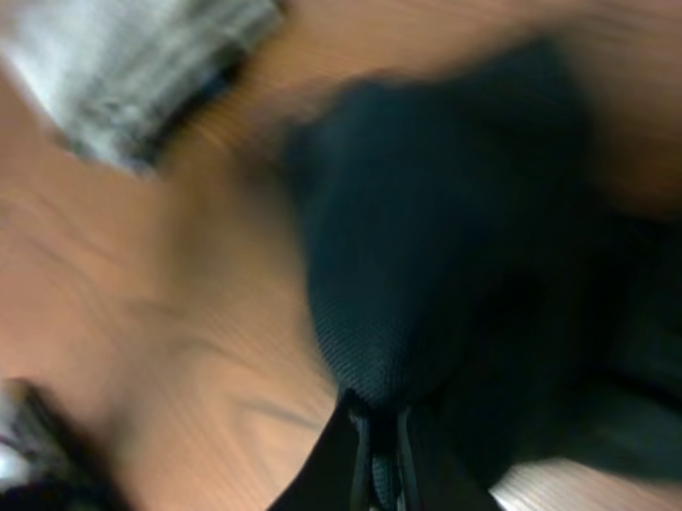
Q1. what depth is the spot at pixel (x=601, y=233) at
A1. Relative to the camera, the spot at pixel (x=601, y=233) sits at a depth of 29.5 centimetres.

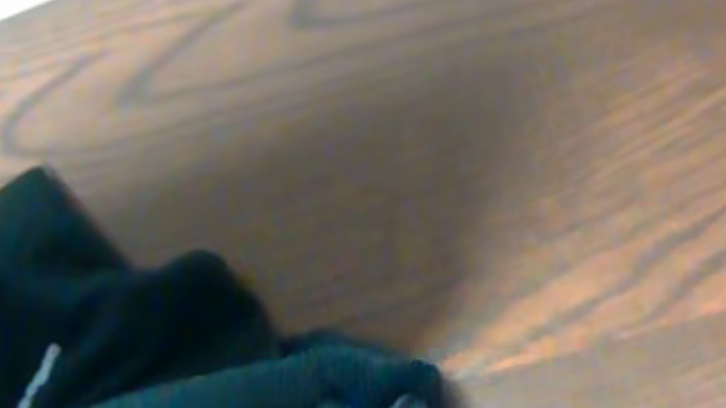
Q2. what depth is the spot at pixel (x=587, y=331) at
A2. Relative to the camera, the spot at pixel (x=587, y=331) sits at a depth of 41.1 centimetres.

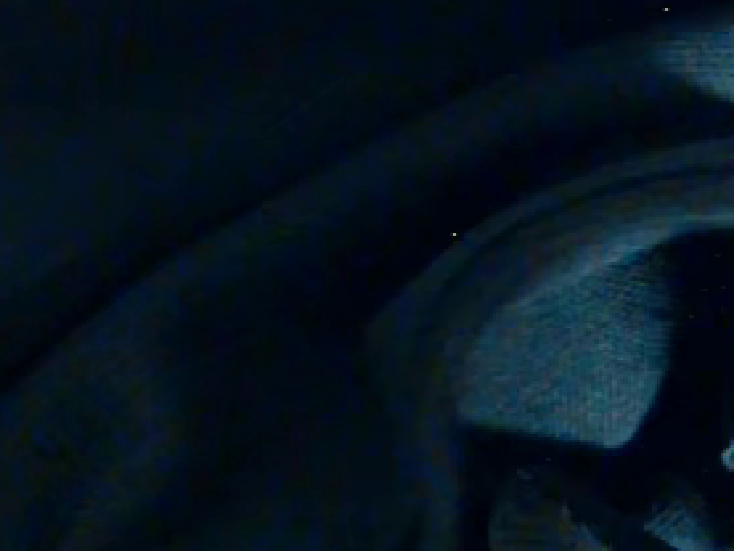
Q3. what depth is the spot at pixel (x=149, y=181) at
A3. Relative to the camera, the spot at pixel (x=149, y=181) sits at a depth of 9.9 centimetres.

